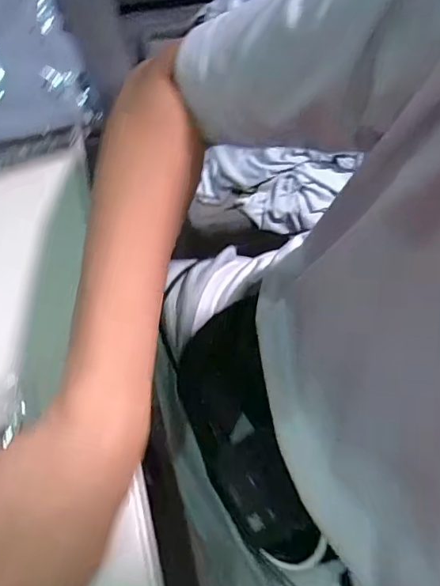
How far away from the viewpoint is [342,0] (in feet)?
0.75

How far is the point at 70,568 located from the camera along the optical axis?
0.767 feet

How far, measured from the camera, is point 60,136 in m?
0.39

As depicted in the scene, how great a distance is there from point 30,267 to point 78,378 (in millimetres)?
265

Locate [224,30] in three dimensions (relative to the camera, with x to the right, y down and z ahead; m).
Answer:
(-0.002, -0.163, 0.280)

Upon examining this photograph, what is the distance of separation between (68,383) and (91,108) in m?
0.25

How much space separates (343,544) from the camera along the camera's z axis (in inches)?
14.99

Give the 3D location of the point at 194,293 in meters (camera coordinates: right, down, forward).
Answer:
(-0.041, -0.005, 0.560)

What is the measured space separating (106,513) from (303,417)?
190 millimetres

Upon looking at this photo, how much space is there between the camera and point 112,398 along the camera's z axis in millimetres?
267

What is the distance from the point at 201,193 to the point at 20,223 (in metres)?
0.52

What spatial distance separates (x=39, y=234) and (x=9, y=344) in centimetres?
13.1

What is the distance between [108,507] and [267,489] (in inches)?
7.74

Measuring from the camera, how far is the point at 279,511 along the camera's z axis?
0.41 m

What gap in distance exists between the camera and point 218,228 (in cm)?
92.1

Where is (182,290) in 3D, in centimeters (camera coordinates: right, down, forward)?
(-5.6, -0.8, 57.1)

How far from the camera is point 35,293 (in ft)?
1.62

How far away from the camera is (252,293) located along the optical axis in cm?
52.9
